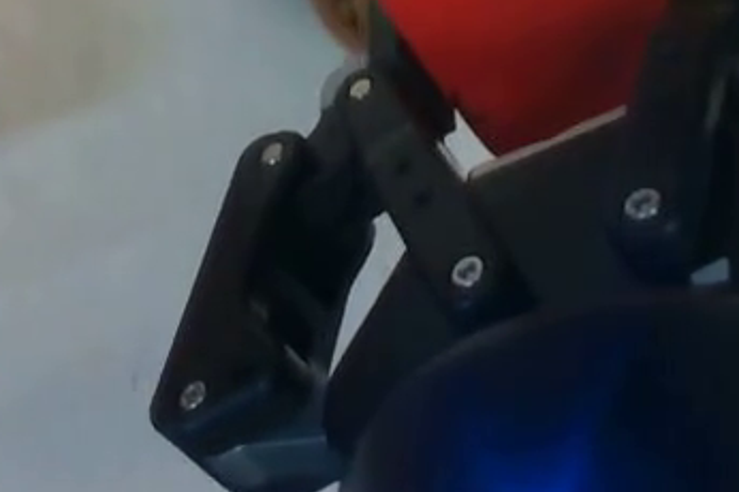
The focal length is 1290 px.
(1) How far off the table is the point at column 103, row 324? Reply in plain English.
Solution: Its height is 0.0 inches.
